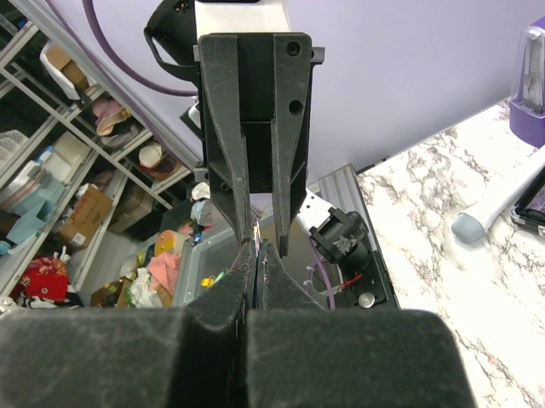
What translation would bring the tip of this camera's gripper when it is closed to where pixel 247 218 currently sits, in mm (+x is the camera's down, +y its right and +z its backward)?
(-14, -8, -18)

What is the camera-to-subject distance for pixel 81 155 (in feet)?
8.013

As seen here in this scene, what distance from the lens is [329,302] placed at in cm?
64.3

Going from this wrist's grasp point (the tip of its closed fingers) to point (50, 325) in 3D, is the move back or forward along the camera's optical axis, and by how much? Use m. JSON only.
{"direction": "back", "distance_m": 0.116}

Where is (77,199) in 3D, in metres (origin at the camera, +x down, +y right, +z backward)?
(-0.044, -1.325, -2.221)

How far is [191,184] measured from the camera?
2833 millimetres

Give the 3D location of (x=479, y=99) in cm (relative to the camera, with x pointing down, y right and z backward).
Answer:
(-24.1, 46.1, -74.3)

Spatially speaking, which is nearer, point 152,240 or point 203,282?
point 203,282

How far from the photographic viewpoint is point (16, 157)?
6.666ft

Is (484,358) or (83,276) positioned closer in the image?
(484,358)

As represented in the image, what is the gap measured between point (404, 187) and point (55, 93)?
98.07 inches

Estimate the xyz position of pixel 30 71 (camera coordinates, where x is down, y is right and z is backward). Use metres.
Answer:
(-0.889, -1.621, -2.188)

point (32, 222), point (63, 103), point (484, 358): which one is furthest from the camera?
point (63, 103)

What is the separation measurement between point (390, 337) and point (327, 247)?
536mm

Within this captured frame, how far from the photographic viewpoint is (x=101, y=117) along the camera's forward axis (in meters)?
2.234

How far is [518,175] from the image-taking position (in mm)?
541

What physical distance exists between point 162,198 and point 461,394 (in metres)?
2.943

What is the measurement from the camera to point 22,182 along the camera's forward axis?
1902mm

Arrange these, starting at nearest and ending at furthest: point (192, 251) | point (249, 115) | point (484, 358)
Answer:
1. point (249, 115)
2. point (484, 358)
3. point (192, 251)

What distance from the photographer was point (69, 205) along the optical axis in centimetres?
220.0

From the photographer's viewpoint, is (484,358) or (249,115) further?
(484,358)

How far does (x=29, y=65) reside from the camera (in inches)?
84.91

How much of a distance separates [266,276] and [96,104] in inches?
98.62

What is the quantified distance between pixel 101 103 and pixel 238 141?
7.867 ft

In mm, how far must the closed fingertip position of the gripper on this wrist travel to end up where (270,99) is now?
97

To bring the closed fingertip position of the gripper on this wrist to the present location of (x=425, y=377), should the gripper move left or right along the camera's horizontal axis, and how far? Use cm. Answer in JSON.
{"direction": "right", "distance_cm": 2.0}

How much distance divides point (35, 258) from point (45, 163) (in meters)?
0.674
